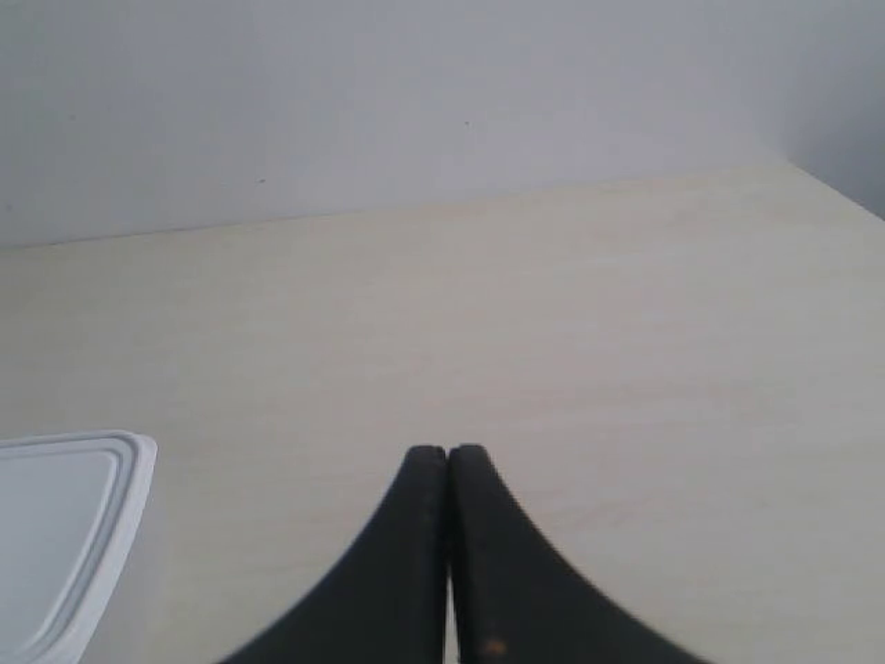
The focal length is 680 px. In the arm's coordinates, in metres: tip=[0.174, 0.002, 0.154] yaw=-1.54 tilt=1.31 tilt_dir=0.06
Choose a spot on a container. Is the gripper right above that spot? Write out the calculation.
Container: at (62, 531)
Spot straight below the gripper: below the picture
Offset right in the picture: about -0.159 m
Offset up in the picture: about 0.093 m
Picture right, in the arm's axes = (cos(yaw), sin(yaw)) = (cos(-1.54), sin(-1.54)) = (0.031, -1.000)
Picture up, in the arm's axes = (-sin(yaw), cos(yaw)) = (1.000, 0.031)
Move = offset right * picture right + offset up * picture up = -0.159 * (0.031, -1.000) + 0.093 * (1.000, 0.031) = (0.088, 0.162) m
New position = tip + move = (0.174, 0.002) + (0.088, 0.162) = (0.262, 0.164) m
Length of the move = sqrt(0.088^2 + 0.162^2) = 0.184 m
Lined up (within 0.02 m)? 0.184 >= 0.02, so no
